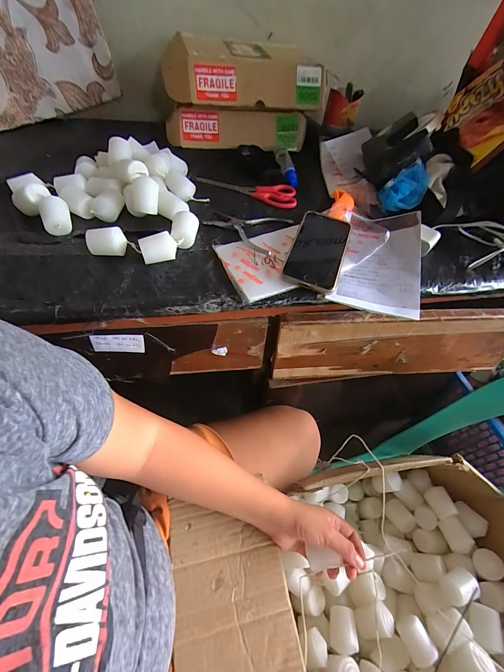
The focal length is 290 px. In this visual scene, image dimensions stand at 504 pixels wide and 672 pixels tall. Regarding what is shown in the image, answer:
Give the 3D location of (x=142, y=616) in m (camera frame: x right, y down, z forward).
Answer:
(-0.105, 0.268, 0.279)

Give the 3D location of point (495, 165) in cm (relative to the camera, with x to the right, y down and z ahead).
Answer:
(45.8, -32.1, 54.8)

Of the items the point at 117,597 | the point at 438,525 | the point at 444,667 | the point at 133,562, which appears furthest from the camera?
the point at 438,525

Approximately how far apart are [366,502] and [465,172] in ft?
2.16

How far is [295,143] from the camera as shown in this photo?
698 millimetres

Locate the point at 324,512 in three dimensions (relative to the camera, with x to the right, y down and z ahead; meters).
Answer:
(0.099, 0.240, 0.396)

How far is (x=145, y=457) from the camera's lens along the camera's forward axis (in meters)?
0.34

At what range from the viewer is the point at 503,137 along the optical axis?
523 mm

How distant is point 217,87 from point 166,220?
29.2 centimetres

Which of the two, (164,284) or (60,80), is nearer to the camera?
(164,284)

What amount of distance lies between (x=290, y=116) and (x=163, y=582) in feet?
2.72

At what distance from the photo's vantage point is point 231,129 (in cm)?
64.1

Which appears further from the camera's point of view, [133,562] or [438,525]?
[438,525]

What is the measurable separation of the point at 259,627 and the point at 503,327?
1.755 feet

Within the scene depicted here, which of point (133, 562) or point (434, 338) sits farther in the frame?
point (434, 338)

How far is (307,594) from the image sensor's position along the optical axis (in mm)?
440

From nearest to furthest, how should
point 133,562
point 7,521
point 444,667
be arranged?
point 7,521, point 133,562, point 444,667

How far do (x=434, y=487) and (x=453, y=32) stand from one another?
49.47 inches

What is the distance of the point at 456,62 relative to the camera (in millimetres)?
891

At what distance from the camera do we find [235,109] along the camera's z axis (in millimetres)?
593

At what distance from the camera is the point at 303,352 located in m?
0.46

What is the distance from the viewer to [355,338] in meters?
0.44

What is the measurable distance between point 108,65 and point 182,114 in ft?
0.68
